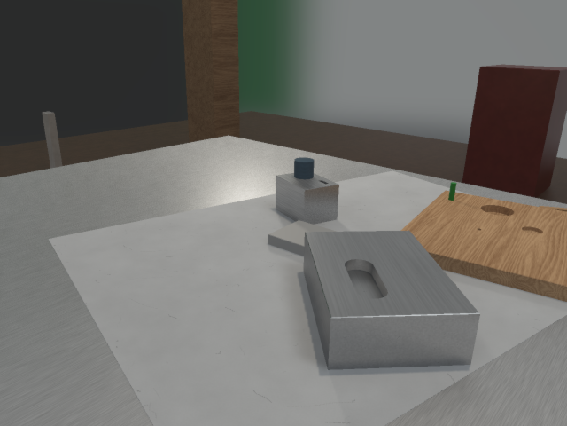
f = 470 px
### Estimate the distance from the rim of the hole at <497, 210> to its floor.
around 9 mm

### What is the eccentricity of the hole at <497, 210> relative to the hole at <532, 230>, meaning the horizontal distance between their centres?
around 63 mm

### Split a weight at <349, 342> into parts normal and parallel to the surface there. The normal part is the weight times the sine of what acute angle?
around 0°

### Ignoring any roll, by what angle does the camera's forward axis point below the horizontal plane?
around 20°

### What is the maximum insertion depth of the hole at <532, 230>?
around 4 mm

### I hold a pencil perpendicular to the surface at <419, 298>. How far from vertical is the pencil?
around 0°

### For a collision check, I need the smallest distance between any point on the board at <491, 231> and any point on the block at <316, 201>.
around 84 mm

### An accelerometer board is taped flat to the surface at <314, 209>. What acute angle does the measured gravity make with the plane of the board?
around 0°

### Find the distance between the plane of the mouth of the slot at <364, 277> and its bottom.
around 9 mm

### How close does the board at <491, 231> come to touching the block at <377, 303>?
around 19 mm

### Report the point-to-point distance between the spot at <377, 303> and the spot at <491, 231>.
around 246 mm

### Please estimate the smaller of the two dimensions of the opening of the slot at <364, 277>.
around 22 mm

